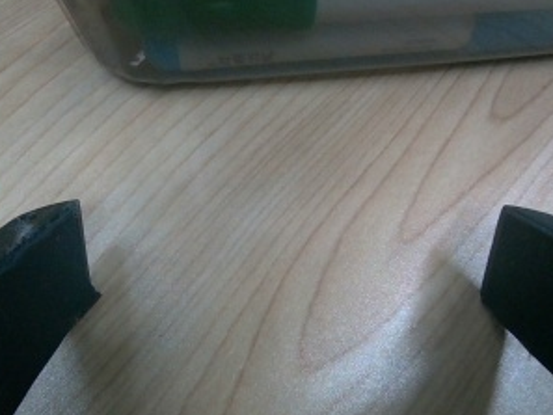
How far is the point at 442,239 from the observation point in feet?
0.356

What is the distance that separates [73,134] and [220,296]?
0.063m

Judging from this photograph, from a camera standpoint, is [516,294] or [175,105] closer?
[516,294]

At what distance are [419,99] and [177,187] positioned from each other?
78 millimetres

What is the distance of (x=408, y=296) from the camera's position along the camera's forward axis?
0.333 ft

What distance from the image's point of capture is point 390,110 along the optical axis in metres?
0.125

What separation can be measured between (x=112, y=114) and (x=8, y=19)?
0.056m

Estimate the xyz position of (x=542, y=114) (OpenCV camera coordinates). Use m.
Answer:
(0.081, -0.028, 0.128)

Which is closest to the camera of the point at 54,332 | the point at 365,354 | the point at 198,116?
the point at 54,332

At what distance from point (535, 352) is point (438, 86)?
0.274 ft

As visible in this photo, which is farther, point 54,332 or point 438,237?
point 438,237

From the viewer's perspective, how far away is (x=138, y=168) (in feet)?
0.359

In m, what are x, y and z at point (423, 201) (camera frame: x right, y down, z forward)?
(0.040, -0.002, 0.113)

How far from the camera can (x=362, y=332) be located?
0.319ft

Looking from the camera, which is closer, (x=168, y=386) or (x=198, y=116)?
(x=168, y=386)

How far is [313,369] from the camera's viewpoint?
0.305 feet

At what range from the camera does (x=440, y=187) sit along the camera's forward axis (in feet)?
0.377

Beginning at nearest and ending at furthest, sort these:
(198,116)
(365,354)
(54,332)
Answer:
(54,332) → (365,354) → (198,116)

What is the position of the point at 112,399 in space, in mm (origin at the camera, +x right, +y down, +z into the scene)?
(-36, 42, 87)

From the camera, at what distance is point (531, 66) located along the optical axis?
0.136 metres

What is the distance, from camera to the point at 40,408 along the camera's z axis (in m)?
0.084

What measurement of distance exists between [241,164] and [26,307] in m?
0.065

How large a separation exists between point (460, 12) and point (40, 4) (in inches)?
5.21
